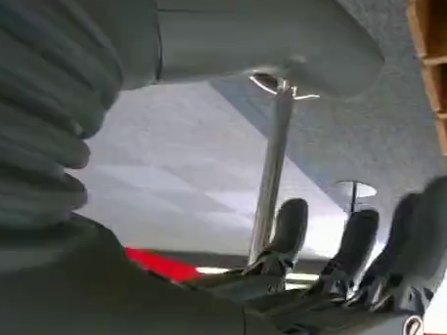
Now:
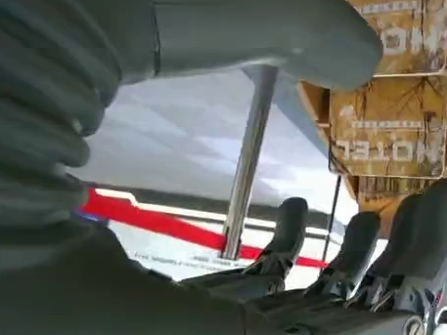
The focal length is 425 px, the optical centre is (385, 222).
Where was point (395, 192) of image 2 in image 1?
out of view
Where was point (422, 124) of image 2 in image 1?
out of view
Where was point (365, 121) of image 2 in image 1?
out of view
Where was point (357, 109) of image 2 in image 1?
out of view
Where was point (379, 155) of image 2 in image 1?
out of view
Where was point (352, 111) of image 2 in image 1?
out of view
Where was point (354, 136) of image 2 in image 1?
out of view
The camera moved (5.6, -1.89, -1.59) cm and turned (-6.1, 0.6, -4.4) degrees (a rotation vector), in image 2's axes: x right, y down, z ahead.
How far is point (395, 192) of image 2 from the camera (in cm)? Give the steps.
In image 1: out of view, so can't triangulate
Depth ≈ 22.7 cm
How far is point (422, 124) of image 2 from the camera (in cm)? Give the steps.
In image 1: out of view, so can't triangulate
Depth ≈ 17.8 cm
